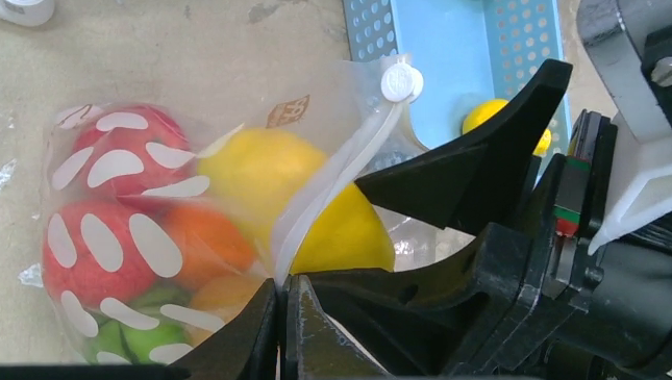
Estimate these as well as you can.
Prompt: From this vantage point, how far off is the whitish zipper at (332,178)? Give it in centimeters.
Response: The depth is 16 cm.

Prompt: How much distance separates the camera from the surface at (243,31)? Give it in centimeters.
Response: Depth: 39 cm.

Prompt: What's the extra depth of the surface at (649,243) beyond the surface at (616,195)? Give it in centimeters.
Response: Roughly 2 cm farther from the camera.

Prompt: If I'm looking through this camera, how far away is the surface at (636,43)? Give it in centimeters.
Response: Roughly 10 cm from the viewpoint.

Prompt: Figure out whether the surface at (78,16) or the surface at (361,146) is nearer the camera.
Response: The surface at (361,146) sits closer.

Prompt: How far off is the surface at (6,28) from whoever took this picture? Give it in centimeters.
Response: Estimated at 30 cm.

